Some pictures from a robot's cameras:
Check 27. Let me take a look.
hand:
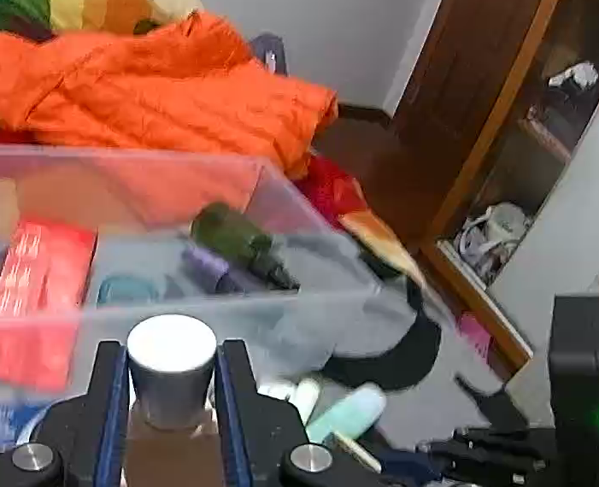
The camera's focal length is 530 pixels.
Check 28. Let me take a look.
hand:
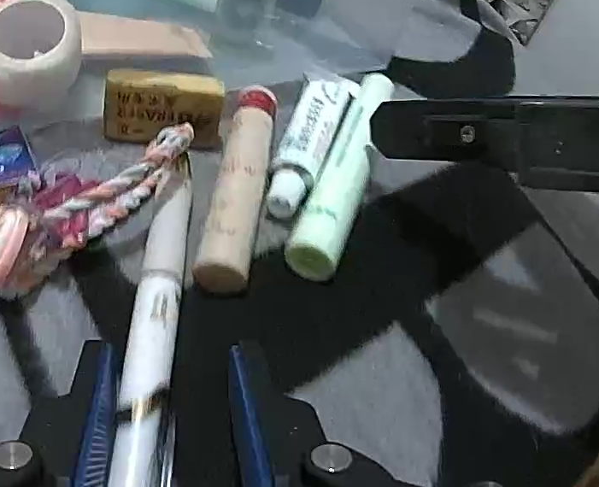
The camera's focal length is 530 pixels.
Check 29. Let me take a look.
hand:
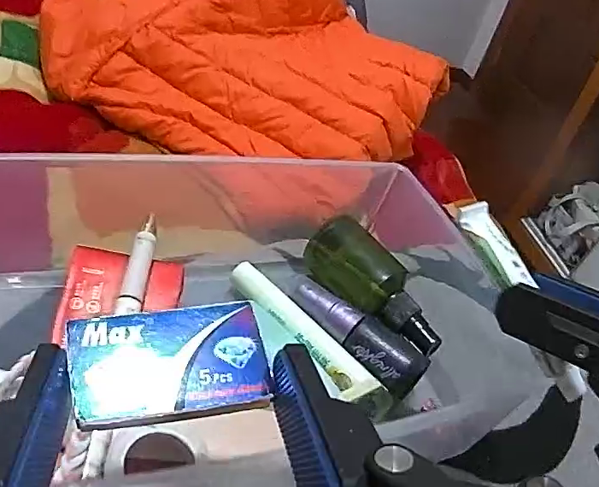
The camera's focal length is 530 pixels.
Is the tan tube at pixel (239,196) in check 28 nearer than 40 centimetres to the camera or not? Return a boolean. True
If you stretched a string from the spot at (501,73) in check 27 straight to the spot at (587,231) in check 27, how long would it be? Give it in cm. 106 centimetres
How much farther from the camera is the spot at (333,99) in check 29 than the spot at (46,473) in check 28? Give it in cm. 49 centimetres
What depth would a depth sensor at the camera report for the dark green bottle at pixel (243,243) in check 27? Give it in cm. 38 centimetres
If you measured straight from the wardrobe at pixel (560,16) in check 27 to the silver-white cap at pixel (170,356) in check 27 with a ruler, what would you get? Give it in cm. 161 centimetres
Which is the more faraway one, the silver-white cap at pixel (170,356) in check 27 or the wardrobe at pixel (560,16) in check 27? The wardrobe
